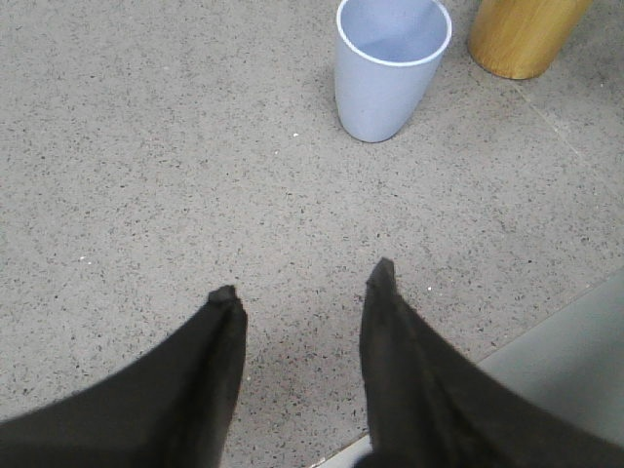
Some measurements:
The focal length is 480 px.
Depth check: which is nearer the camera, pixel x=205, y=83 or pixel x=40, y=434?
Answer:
pixel x=40, y=434
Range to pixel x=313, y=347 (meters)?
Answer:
0.328
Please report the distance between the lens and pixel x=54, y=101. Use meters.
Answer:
0.413
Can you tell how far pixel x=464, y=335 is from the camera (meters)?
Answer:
0.337
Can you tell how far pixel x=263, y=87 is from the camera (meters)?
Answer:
0.430
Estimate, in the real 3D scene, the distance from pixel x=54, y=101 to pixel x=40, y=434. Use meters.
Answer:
0.420
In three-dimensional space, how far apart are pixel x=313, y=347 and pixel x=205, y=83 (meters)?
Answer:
0.251
